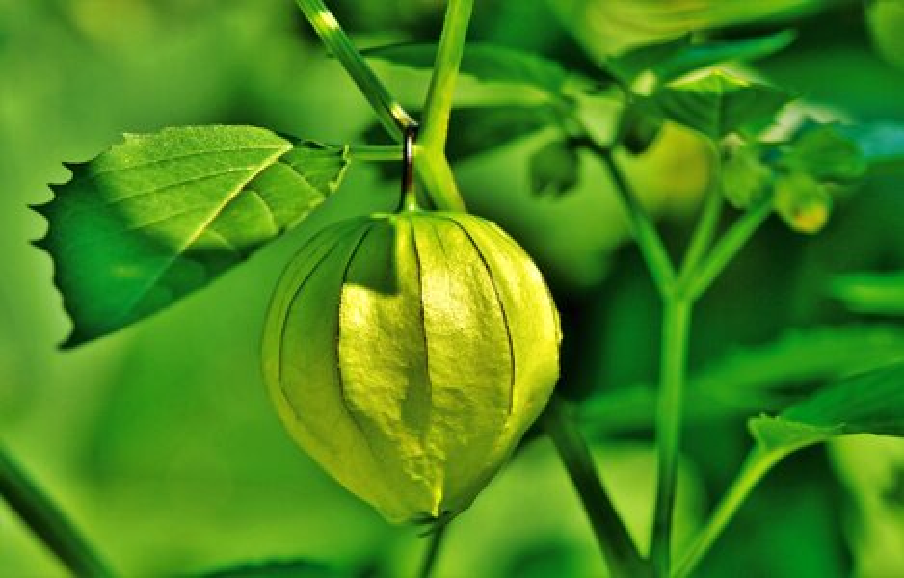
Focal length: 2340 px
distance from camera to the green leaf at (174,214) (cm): 26.3
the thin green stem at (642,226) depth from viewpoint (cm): 34.8
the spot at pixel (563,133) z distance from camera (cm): 36.6
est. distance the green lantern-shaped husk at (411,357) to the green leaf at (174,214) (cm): 3.9
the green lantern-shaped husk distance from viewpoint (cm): 28.6
